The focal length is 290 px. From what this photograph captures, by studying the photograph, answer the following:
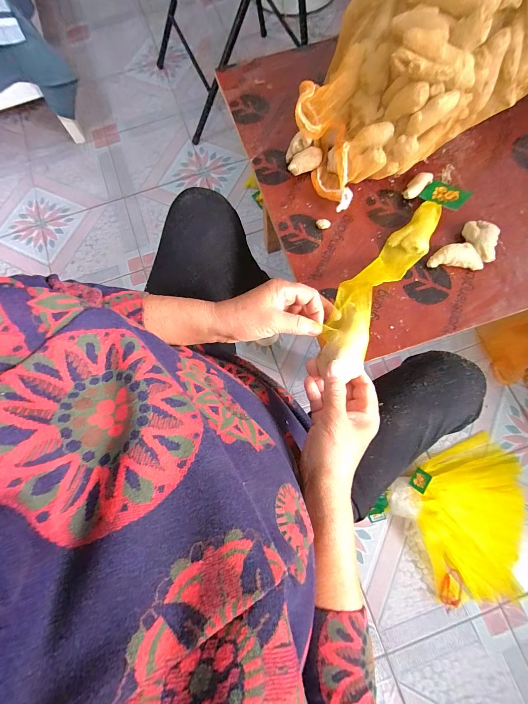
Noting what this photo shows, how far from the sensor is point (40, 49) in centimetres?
84.6

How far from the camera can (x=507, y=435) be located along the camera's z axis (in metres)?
0.835

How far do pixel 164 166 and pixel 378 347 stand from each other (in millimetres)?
1115

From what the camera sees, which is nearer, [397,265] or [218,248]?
[397,265]

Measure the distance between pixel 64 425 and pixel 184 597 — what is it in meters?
0.105

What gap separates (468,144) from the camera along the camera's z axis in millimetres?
496

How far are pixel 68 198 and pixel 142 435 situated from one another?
124.4 cm

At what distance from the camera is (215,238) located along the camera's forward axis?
0.465m

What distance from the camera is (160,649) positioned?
0.389 ft

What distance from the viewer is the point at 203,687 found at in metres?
0.112

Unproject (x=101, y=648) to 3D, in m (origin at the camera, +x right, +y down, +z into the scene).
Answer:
(-0.063, 0.116, 0.114)

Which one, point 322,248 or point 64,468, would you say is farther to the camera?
point 322,248

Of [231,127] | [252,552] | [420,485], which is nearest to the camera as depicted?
[252,552]

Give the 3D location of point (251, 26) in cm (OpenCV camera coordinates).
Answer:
(-5.6, -145.1, 129.9)

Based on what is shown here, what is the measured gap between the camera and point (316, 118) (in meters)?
0.426

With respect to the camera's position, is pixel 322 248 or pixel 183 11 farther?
pixel 183 11

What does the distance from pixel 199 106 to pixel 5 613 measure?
144.9cm

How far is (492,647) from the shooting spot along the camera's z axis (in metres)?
0.711

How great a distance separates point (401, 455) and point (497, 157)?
51.7cm

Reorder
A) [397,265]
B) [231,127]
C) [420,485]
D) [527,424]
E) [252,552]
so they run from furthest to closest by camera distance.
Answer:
1. [231,127]
2. [527,424]
3. [420,485]
4. [397,265]
5. [252,552]

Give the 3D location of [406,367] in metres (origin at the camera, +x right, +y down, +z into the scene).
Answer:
(0.221, 0.023, 0.451)

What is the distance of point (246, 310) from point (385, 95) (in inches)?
15.46

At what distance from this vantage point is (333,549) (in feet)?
0.829
